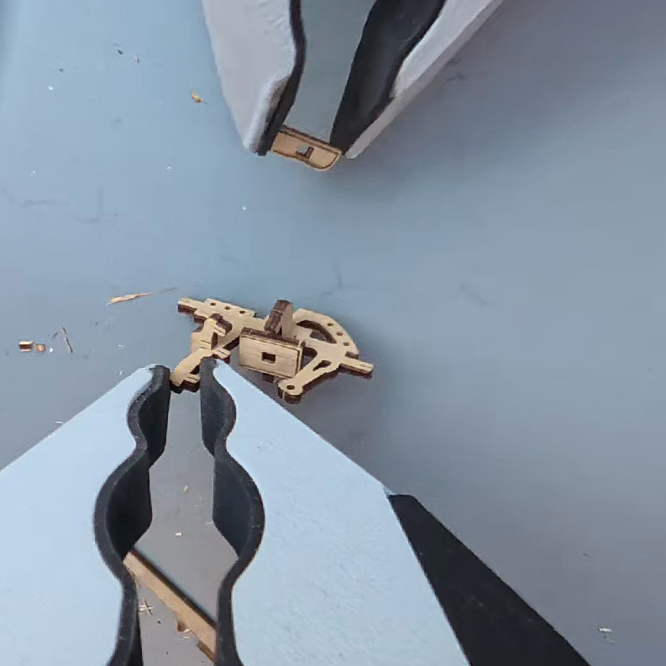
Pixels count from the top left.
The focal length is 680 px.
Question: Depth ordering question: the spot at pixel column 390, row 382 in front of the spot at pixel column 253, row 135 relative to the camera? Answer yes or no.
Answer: no

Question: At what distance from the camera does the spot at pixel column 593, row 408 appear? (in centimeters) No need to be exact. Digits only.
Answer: 18

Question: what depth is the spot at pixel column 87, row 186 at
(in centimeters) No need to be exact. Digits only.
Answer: 17

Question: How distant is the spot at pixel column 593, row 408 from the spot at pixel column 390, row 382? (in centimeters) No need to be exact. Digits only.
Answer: 5

